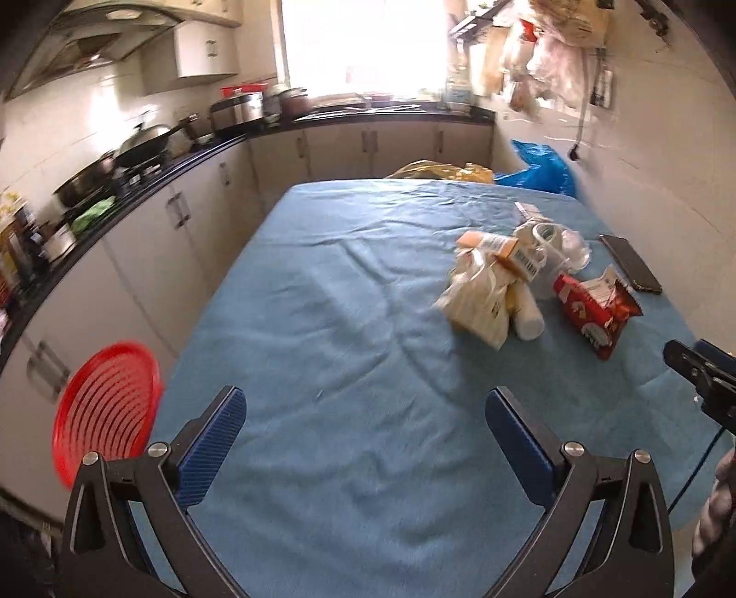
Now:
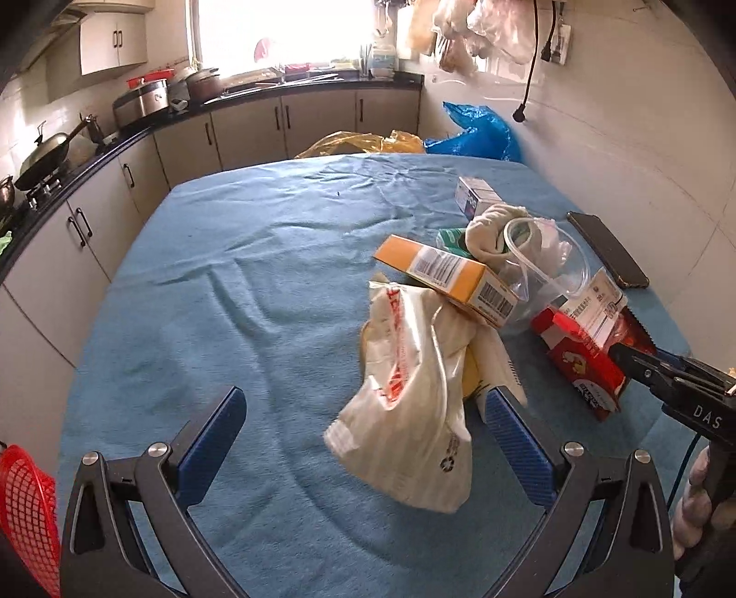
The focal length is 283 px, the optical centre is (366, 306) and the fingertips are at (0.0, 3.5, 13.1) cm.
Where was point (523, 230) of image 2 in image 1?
[551, 231]
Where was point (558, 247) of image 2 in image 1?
[580, 250]
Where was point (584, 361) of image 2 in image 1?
[584, 306]
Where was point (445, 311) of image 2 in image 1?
[497, 264]
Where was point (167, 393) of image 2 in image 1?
[310, 303]
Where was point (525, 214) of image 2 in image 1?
[554, 222]
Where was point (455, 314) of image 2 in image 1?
[503, 268]
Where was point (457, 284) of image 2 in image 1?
[503, 249]
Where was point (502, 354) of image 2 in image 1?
[530, 295]
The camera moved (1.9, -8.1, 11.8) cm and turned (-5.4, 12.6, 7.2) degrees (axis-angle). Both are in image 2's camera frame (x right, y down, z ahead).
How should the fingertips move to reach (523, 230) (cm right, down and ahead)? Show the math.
In image 1: (551, 231)
Lens distortion: too large to triangulate
Estimated depth ~ 19.3 cm
Right of the camera ~ 12.5 cm
Down from the camera ~ -6.0 cm
From the fingertips = (right, down, depth) - fingertips = (12.5, -6.0, 19.3) - (0.0, 3.5, 13.1) = (12.5, -9.5, 6.2) cm
Would closing now pinch that exact spot? no
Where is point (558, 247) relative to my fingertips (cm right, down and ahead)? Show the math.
In image 1: (580, 250)
Lens distortion: too large to triangulate
Estimated depth ~ 22.9 cm
Right of the camera ~ 19.1 cm
Down from the camera ~ -5.8 cm
From the fingertips = (right, down, depth) - fingertips = (19.1, -5.8, 22.9) - (0.0, 3.5, 13.1) = (19.1, -9.3, 9.8) cm
Would closing now pinch that exact spot? no
